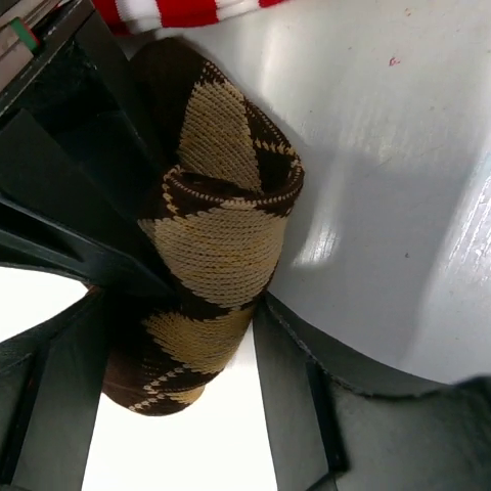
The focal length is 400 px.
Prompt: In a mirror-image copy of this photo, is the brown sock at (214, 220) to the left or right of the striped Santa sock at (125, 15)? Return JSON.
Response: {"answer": "left"}

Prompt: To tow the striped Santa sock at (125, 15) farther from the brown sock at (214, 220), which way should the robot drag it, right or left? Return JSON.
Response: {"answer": "left"}

